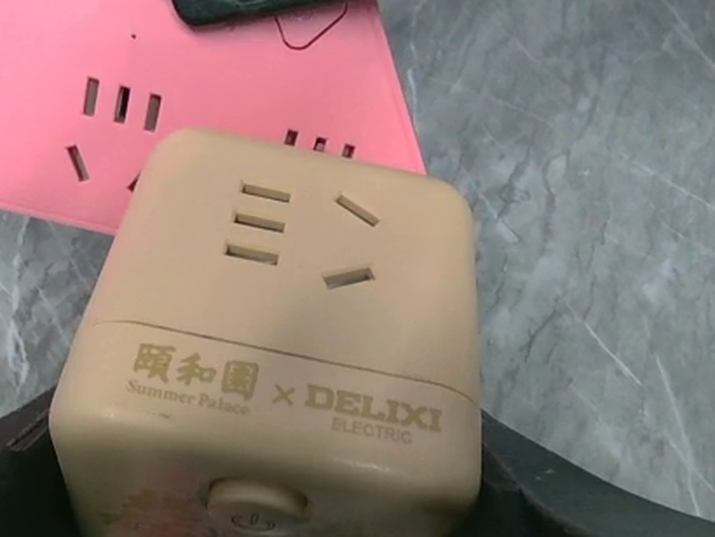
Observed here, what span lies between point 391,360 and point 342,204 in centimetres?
2.9

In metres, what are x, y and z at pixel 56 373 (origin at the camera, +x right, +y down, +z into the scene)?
(-0.099, 0.035, 0.215)

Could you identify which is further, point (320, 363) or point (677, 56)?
point (677, 56)

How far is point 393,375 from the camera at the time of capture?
0.095m

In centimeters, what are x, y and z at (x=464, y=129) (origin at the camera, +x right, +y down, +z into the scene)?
(4.5, -5.9, 29.8)

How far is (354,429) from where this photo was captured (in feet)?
0.294

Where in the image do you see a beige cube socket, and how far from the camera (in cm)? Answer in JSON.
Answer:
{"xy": [278, 347], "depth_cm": 9.4}

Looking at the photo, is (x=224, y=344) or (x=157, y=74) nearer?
(x=224, y=344)

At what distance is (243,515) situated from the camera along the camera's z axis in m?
0.095

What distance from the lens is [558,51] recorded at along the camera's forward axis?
0.331 m

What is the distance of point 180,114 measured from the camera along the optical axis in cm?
13.9

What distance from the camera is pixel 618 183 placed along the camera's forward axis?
0.307m

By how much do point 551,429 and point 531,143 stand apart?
0.123 meters

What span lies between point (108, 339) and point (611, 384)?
222mm

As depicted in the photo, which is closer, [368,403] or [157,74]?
[368,403]

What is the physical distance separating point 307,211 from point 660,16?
1.040 feet

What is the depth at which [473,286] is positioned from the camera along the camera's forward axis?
11.0 cm

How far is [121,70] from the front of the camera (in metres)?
0.134
